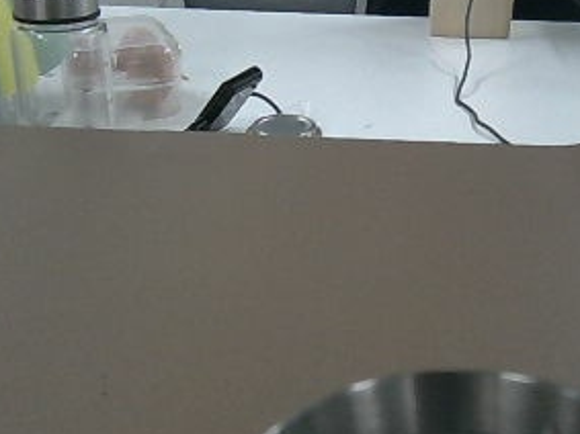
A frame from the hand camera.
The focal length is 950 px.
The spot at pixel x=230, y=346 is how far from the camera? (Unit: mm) 359 mm
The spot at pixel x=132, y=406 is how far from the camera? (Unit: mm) 327 mm
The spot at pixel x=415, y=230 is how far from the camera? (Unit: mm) 440 mm
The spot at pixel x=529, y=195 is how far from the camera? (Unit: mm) 473 mm
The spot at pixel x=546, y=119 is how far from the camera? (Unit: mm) 867 mm
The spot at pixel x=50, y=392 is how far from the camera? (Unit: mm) 335 mm
